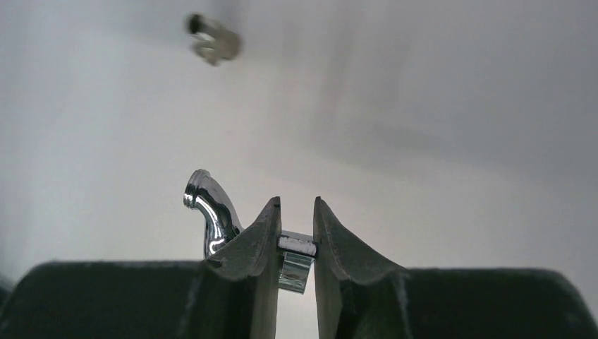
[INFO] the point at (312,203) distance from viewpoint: 10 in
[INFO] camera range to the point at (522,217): 9 in
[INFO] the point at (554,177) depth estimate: 8 in
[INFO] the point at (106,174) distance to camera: 13 in
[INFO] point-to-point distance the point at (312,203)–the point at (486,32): 7 in
